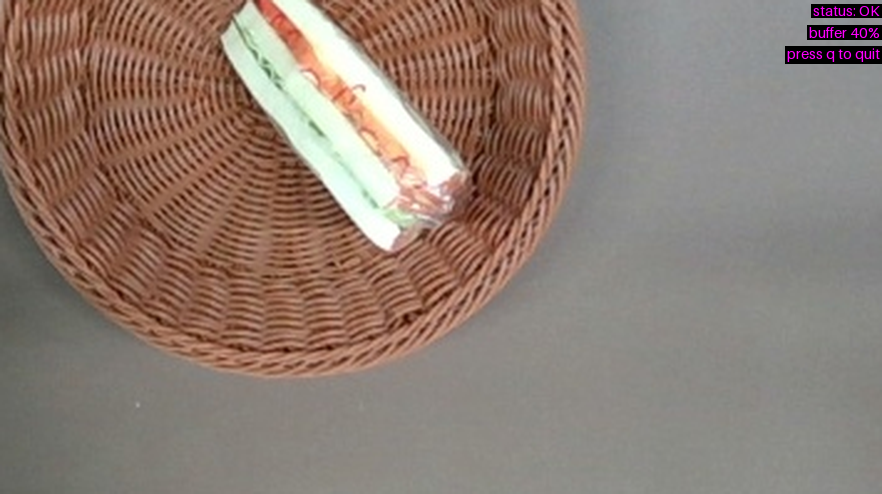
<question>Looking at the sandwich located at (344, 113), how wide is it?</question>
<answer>Roughly 5.3 centimeters.</answer>
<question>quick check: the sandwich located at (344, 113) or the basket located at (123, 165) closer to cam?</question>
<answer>The sandwich.</answer>
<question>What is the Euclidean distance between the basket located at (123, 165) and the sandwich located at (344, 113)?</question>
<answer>Roughly 15.2 centimeters.</answer>
